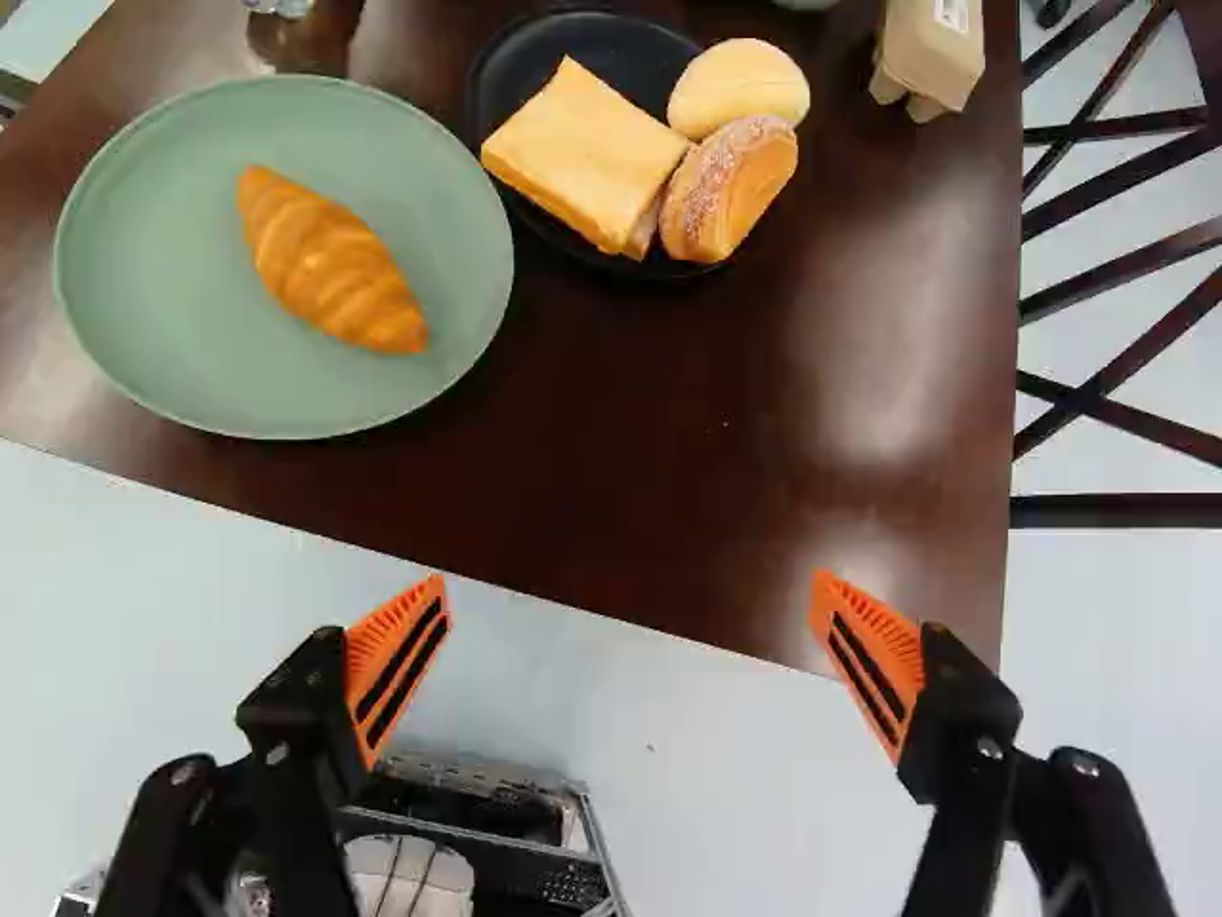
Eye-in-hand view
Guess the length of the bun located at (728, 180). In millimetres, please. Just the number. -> 124
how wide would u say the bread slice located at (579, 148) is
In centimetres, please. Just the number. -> 10.8
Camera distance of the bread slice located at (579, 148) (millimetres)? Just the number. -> 313
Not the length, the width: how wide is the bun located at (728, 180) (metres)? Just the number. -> 0.066
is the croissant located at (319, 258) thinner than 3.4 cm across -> no
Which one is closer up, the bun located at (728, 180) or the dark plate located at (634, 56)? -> bun
